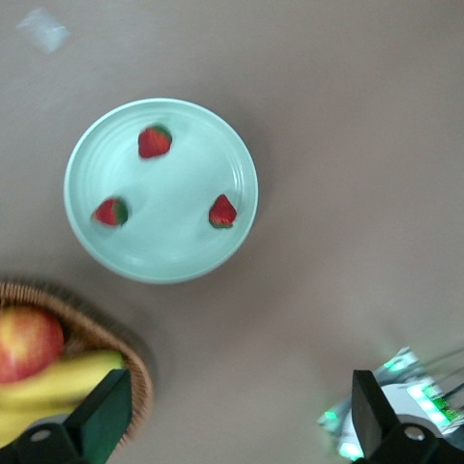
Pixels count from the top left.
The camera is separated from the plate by 437 millimetres.
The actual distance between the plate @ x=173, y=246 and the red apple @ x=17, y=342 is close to 178 millimetres.
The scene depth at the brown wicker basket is 431 millimetres.
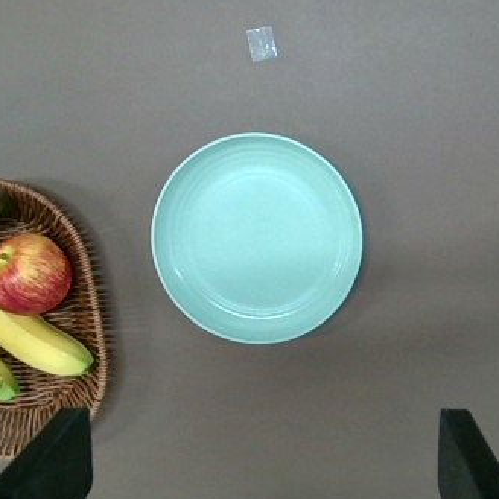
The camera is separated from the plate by 565 millimetres.
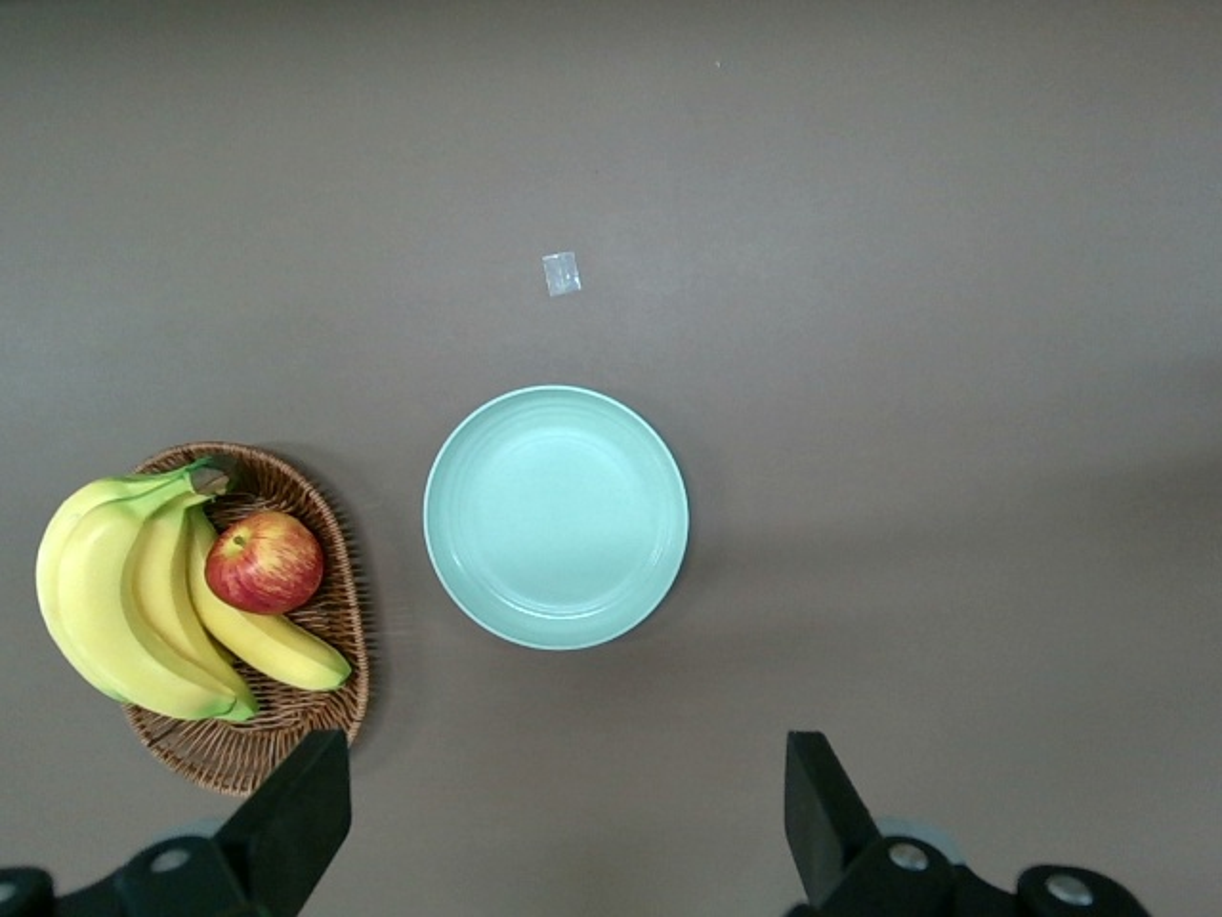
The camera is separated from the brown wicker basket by 567 millimetres.
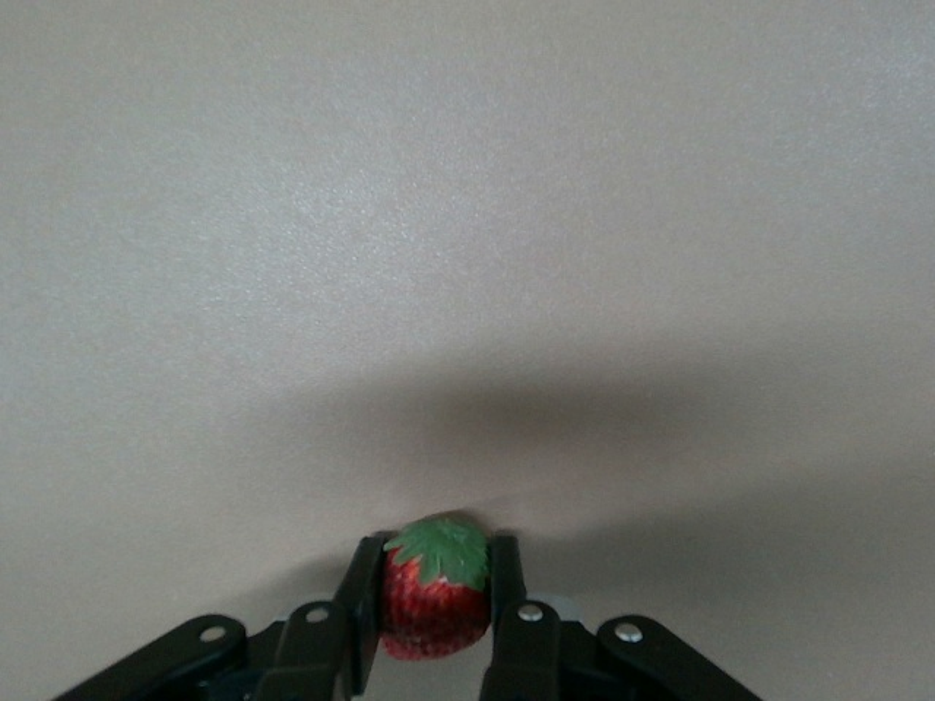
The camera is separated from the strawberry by 136 millimetres.
